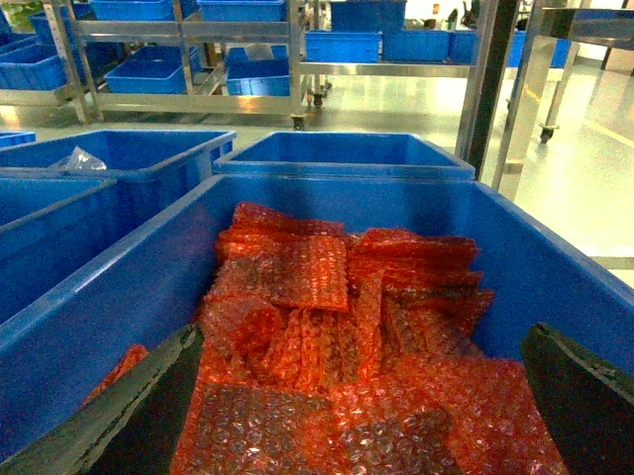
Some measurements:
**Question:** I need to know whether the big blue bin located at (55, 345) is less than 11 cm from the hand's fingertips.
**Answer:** No.

